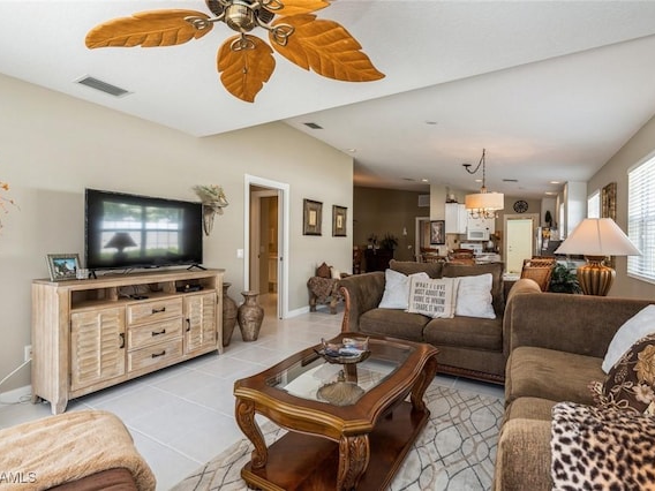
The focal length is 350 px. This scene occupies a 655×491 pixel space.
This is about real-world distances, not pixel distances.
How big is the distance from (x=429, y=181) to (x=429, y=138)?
408cm

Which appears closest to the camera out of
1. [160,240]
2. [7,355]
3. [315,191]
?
[7,355]

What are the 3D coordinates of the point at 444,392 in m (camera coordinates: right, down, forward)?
(0.93, 1.17, 2.82)

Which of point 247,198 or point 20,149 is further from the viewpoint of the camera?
point 247,198

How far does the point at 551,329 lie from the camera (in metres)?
2.43

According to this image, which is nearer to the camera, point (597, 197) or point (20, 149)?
point (20, 149)

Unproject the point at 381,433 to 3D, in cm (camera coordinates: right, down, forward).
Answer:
(32, 111, 209)

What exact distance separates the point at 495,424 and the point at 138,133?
3918 millimetres

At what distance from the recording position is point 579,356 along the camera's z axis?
2.25m

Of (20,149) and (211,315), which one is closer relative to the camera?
(20,149)

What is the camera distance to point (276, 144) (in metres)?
5.20

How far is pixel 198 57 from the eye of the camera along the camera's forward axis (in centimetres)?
235

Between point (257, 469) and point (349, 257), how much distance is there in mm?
5727

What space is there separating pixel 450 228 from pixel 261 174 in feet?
20.8

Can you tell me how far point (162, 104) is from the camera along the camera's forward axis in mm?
3102

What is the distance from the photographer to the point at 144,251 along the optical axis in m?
3.32

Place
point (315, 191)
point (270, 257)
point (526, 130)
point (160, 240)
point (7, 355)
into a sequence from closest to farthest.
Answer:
point (7, 355)
point (160, 240)
point (526, 130)
point (315, 191)
point (270, 257)

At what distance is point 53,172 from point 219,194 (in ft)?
5.29

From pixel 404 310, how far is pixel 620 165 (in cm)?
405

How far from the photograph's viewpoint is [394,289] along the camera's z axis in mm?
3686

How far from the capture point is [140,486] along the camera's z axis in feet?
4.04

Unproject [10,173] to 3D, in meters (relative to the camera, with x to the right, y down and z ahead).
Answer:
(-2.39, -0.54, 2.65)

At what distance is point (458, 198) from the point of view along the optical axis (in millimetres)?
10181
